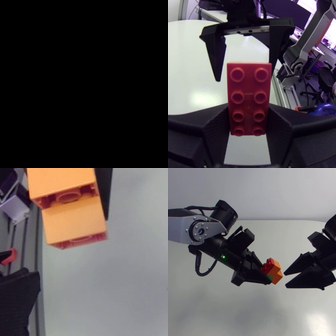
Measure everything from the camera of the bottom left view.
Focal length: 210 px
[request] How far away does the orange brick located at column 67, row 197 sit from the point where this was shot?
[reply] Depth: 10.2 centimeters.
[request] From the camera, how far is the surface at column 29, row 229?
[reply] 46.6 centimeters.
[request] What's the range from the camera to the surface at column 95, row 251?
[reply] The surface at column 95, row 251 sits about 37.5 centimeters away.
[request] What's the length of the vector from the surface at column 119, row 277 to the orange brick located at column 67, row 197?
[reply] The distance is about 23.7 centimeters.
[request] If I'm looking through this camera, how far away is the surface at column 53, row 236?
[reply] Depth: 10.5 centimeters.
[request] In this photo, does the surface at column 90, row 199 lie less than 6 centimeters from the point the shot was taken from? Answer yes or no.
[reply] No.
